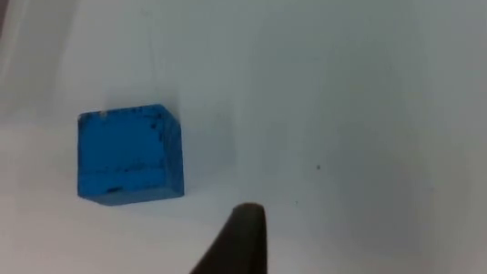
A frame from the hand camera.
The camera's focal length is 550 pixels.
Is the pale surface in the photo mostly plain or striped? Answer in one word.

Plain

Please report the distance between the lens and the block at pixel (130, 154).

The z-distance from the camera to the block at pixel (130, 154) is 32.0 cm.

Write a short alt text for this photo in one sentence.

A blue block with worn edges sits on a pale surface, with a dark shape at the bottom of the view.

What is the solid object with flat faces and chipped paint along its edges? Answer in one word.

Block

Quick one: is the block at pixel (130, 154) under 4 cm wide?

no

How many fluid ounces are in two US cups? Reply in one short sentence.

There are 16 US fluid ounces in two US cups.

